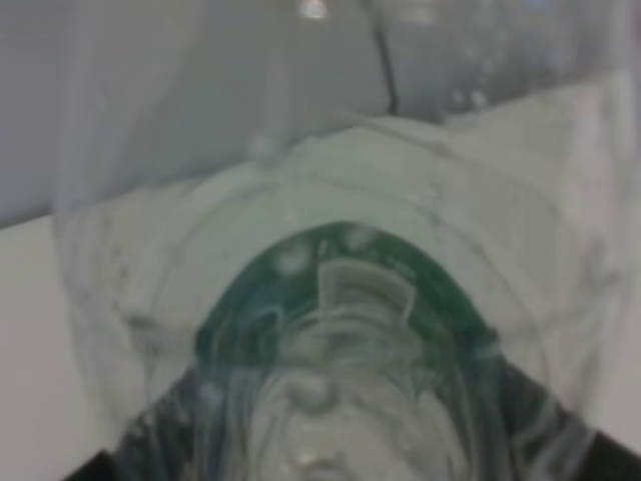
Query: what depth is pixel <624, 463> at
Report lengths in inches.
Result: 3.0 inches
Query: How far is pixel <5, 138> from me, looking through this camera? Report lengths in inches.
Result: 14.7 inches
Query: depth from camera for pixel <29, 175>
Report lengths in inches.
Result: 15.5 inches
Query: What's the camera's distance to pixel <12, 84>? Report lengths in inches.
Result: 14.0 inches
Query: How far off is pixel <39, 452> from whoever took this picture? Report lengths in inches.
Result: 9.8 inches
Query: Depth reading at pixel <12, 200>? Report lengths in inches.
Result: 15.8 inches
